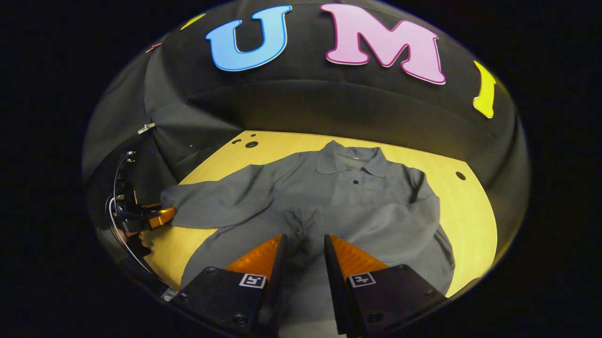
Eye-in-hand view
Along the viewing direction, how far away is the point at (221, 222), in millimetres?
265 millimetres
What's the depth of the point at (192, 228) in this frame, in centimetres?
25.5 centimetres
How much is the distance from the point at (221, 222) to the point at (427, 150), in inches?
28.9 inches
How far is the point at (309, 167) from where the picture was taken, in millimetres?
428 millimetres
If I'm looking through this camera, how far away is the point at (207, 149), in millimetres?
624 millimetres
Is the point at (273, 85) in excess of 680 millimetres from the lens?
No
